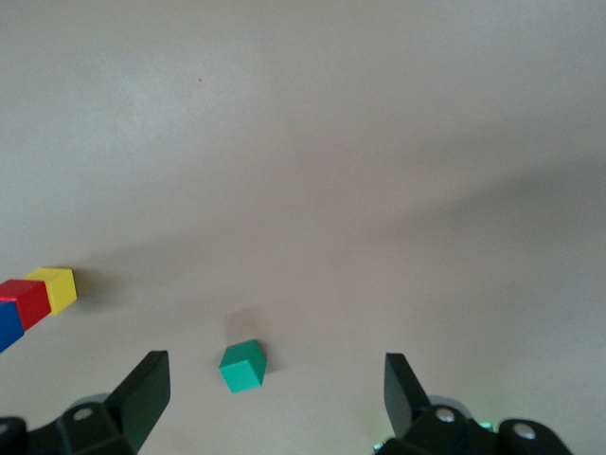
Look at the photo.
What is the depth value of the spot at pixel (326, 216)?
approximately 49.1 cm

Report the depth value at the spot at pixel (432, 283).
approximately 51.5 cm

Estimate depth: the spot at pixel (352, 192).
approximately 47.9 cm

Estimate the camera's range to the spot at pixel (347, 224).
approximately 49.3 cm

Length of the straight line joining the spot at pixel (39, 264) and the spot at pixel (432, 283)?
approximately 57.2 cm

For this image, is the spot at pixel (8, 191) less than 30 cm away from the camera?
no

Please estimate how far the spot at pixel (326, 216) lies from the spot at pixel (347, 224).
approximately 3.0 cm

What's the distance between the spot at pixel (352, 192) and the spot at pixel (8, 191)?
approximately 47.1 cm

